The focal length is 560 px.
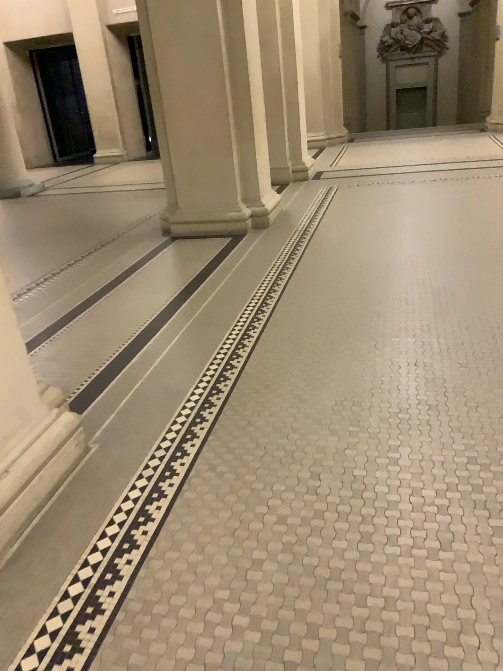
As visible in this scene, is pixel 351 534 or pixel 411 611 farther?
pixel 351 534

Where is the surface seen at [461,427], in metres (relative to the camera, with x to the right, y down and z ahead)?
(0.84, 0.40, 2.22)

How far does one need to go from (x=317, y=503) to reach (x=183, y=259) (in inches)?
130

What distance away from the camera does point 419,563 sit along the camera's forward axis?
1.65m

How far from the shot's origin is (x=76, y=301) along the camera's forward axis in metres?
4.12

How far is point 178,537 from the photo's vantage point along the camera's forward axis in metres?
1.84

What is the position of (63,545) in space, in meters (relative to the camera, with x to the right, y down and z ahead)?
(-0.63, 0.72, 1.86)

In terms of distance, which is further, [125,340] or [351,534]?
[125,340]

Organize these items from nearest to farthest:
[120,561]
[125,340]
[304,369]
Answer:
[120,561] < [304,369] < [125,340]

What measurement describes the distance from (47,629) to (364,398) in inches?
60.1

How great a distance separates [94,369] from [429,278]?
2.28m

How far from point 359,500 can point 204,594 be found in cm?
61

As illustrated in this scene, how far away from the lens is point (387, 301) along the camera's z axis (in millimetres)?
3490

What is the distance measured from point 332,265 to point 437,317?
121 cm

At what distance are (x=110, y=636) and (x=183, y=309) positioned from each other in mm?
2443

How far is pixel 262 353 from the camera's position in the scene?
9.91 feet

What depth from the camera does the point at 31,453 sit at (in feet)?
6.69

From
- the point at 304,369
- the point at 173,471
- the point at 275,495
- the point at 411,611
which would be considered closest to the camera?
the point at 411,611

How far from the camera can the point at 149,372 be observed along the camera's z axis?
295 cm

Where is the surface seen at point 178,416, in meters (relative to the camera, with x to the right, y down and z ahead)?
(-0.33, 0.40, 2.53)

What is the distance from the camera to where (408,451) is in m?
2.13

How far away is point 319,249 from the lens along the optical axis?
183 inches
